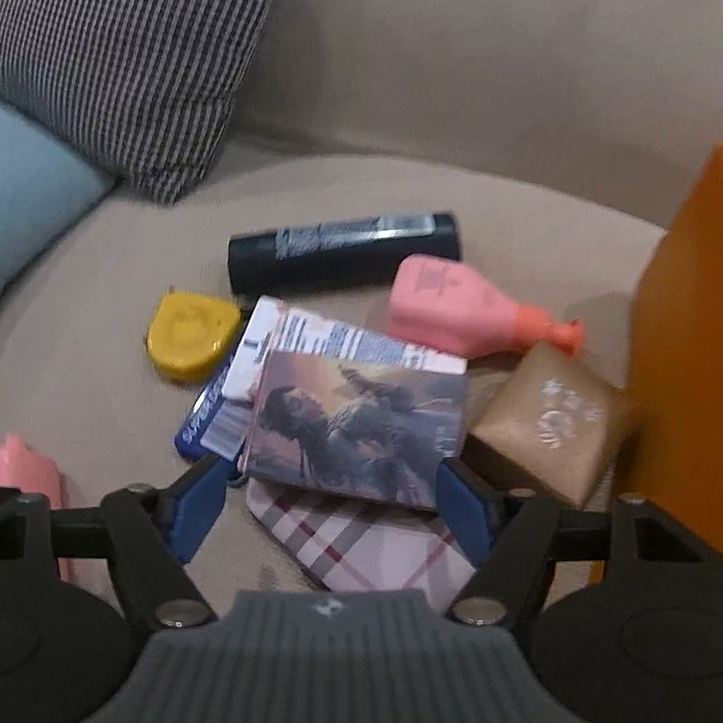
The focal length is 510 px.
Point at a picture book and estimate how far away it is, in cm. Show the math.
Pixel: (352, 432)
Edges: (254, 408), (460, 445)
Apparent size = sqrt((460 - 254)^2 + (445 - 408)^2) = 209 px
Physical size ≈ 8.6 cm
Depth = focal length * physical size / apparent size = 510 * 8.6 / 209 = 21.0 cm
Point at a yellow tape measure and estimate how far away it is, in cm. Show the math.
Pixel: (190, 334)
Edges: (177, 384), (206, 295)
Apparent size = sqrt((206 - 177)^2 + (384 - 295)^2) = 94 px
Physical size ≈ 5.3 cm
Depth = focal length * physical size / apparent size = 510 * 5.3 / 94 = 28.8 cm
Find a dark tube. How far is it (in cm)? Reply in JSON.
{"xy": [341, 253], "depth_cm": 27.4}
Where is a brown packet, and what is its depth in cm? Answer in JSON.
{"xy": [551, 425], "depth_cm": 18.8}
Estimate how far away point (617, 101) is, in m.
0.275
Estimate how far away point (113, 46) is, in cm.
30.1
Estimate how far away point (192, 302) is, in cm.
27.8
